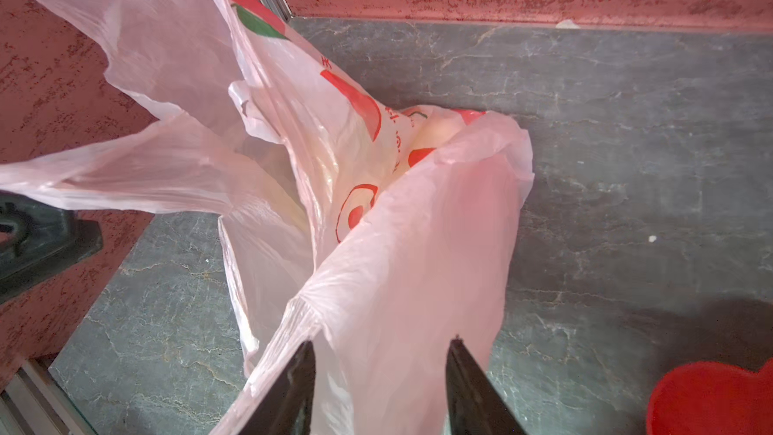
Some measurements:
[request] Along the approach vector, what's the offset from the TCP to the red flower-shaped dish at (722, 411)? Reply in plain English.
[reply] The approach depth from the fingertips to the red flower-shaped dish at (722, 411) is about 0.059 m.
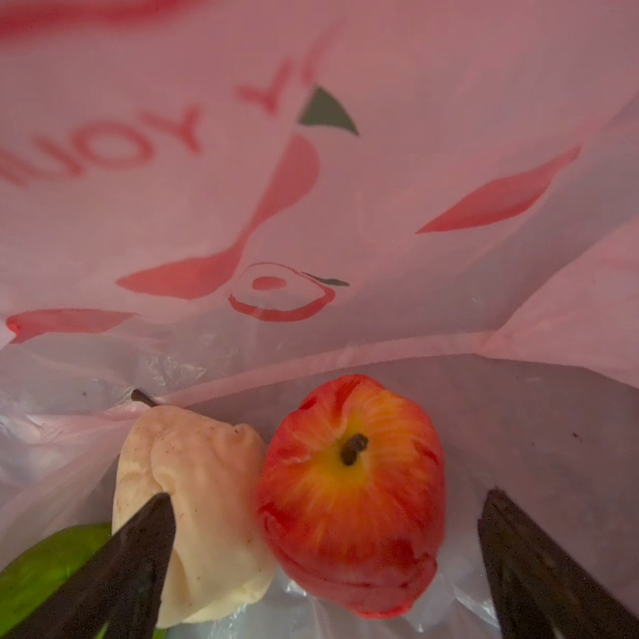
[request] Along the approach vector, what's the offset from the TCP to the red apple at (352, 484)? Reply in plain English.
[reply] The approach depth from the fingertips to the red apple at (352, 484) is about 0.019 m.
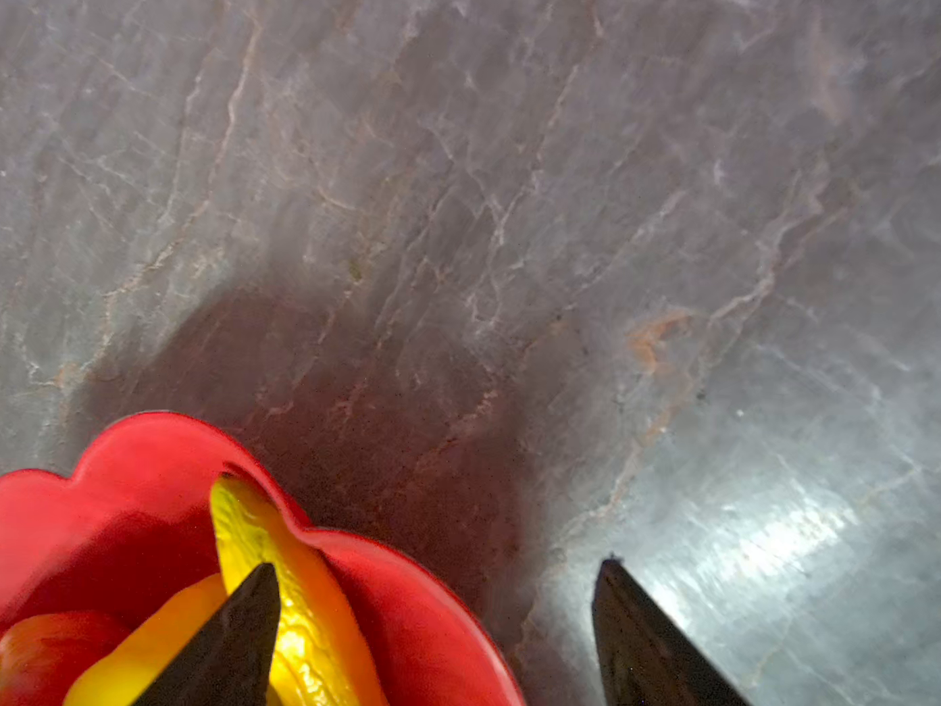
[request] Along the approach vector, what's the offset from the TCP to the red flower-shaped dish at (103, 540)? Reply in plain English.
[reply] The approach depth from the fingertips to the red flower-shaped dish at (103, 540) is about 0.063 m.
